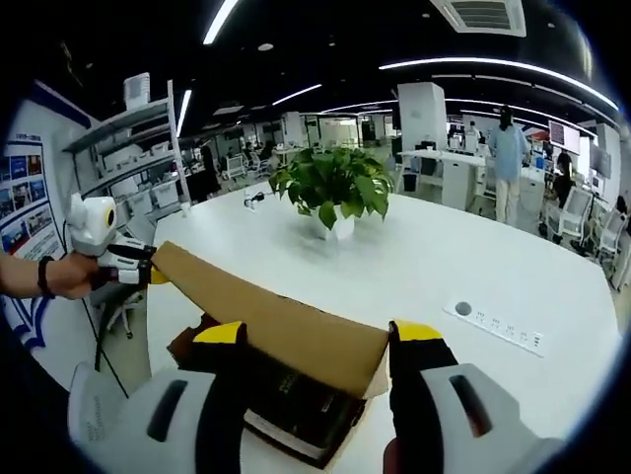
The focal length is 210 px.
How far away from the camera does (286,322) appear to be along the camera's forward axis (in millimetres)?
112

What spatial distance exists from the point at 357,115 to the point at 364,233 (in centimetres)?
613.0

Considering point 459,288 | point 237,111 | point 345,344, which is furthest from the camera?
point 237,111

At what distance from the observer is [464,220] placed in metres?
0.679

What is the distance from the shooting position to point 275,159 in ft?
18.060

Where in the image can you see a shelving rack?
[138, 148]

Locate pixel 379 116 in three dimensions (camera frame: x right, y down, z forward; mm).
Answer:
(1850, -3469, 5245)

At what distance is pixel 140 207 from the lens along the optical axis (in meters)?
1.598

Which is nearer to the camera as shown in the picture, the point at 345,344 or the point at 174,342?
the point at 345,344

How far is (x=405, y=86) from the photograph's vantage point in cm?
400.7

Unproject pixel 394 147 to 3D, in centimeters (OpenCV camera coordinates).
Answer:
(210.9, -231.0, 497.8)

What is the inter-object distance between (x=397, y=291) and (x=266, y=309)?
1.265 ft

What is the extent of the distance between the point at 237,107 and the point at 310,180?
20.655ft

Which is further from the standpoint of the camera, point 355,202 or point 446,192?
point 446,192

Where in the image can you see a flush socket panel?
(503, 330)

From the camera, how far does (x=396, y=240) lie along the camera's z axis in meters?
0.625

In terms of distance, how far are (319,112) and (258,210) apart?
6.001m

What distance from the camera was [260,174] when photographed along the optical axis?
5.491 metres

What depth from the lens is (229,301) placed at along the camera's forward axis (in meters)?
0.131
